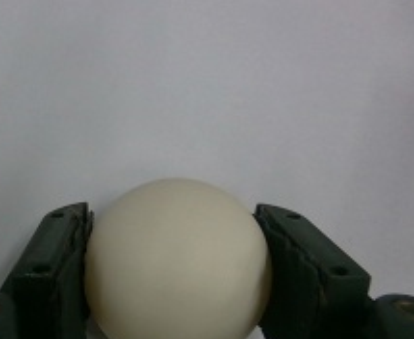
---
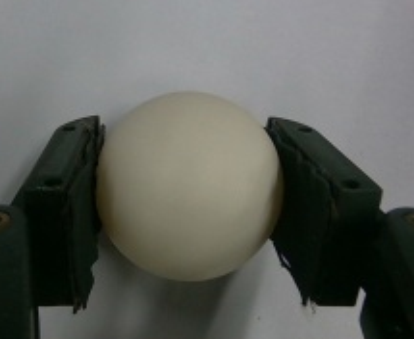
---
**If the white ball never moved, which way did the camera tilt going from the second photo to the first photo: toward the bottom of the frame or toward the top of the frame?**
Toward the top of the frame

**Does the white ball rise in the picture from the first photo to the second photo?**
Yes

